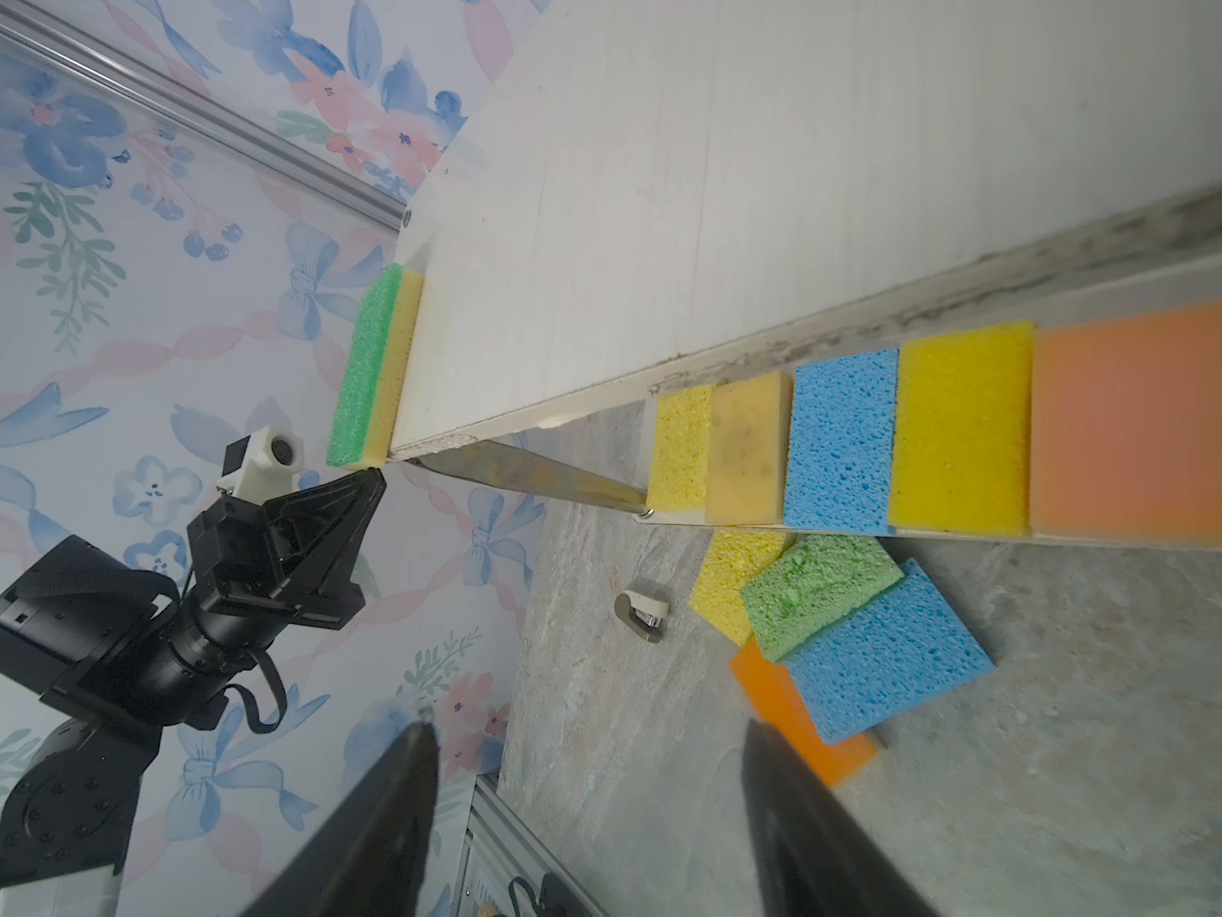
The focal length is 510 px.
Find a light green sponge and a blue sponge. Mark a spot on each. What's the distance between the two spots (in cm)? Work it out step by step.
Light green sponge: pixel (833, 571), depth ≈ 39.3 cm
Blue sponge: pixel (894, 654), depth ≈ 36.1 cm
Difference across the image ≈ 5.6 cm
Depth difference = 39.3 − 36.1 = 3.2 cm
Straight-line distance = √(difference across the image² + depth difference²) = √(5.6² + 3.2²) = 6.4 cm
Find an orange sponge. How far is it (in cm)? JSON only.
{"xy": [767, 682], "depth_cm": 43.6}
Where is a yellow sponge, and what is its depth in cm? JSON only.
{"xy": [751, 406], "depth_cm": 42.8}
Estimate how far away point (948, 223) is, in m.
0.080
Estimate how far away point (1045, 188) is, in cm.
7.1
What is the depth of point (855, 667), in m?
0.374
